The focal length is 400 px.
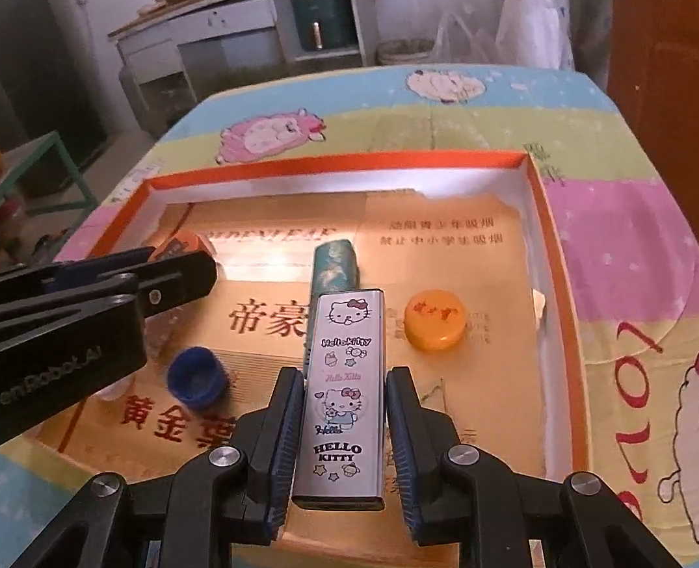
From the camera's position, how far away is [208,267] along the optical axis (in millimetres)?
152

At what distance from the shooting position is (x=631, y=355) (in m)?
0.16

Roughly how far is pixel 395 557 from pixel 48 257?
5.794 ft

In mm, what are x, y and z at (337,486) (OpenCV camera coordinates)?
(-3, 53, 96)

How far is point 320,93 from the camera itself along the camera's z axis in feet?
1.43

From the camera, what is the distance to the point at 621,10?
0.56 m

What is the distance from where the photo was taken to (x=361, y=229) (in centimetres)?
25.0

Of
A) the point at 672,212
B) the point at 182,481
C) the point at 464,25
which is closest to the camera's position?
the point at 182,481

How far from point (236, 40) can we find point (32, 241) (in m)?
1.40

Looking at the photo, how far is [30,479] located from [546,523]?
0.875 feet

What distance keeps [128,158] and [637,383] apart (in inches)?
99.69

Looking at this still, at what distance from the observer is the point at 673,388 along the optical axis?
144 mm

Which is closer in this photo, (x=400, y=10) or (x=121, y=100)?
(x=400, y=10)

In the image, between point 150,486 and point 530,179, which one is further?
point 530,179

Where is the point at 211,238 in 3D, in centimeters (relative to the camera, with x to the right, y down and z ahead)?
(-9.9, -3.3, 27.5)

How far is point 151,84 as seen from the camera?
5.445 feet

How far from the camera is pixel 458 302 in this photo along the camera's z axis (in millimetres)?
185

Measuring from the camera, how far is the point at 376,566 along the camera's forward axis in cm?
12.7

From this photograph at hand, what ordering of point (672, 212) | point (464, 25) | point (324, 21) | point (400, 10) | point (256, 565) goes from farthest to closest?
point (400, 10)
point (324, 21)
point (464, 25)
point (672, 212)
point (256, 565)

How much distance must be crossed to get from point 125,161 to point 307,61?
1.29 m

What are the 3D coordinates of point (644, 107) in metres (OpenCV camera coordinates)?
(0.590, -0.348, 0.582)

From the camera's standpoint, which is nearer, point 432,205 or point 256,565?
point 256,565

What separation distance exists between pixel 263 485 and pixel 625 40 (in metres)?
0.97
